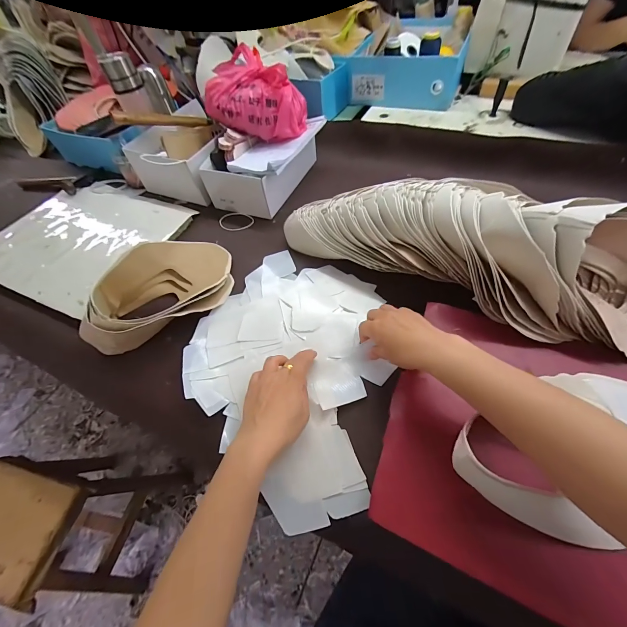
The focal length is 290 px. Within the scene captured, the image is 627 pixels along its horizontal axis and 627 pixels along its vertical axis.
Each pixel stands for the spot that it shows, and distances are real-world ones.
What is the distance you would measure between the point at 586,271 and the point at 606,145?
295 millimetres

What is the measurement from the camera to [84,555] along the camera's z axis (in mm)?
934

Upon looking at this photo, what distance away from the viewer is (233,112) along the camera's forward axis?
0.585 m

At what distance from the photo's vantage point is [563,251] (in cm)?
34.9

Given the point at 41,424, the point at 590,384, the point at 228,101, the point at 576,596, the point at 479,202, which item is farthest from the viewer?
the point at 41,424

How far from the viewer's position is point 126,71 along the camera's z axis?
2.052 ft

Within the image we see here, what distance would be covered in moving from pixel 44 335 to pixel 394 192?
24.42 inches

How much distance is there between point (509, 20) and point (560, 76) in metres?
0.224

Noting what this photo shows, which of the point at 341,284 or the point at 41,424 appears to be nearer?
the point at 341,284

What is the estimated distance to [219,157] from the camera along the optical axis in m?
0.633

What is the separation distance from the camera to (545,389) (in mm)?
240

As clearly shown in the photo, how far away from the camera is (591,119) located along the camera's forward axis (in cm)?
53.8

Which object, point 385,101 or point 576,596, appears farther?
point 385,101

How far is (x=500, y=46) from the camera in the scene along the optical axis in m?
0.664

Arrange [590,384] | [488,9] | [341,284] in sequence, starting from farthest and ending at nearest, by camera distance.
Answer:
1. [488,9]
2. [341,284]
3. [590,384]

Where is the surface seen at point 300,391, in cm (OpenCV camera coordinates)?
(-1.5, 9.5, 35.8)

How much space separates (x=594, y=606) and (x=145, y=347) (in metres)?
0.583

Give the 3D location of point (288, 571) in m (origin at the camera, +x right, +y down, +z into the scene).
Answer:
(-0.071, 0.742, 0.847)

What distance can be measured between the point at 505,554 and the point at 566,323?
27.2 cm

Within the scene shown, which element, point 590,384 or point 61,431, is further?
point 61,431

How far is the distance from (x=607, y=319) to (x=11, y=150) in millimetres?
1524

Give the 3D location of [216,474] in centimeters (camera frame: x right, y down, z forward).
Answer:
(-10.0, 16.6, 30.4)

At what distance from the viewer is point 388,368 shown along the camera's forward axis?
413mm
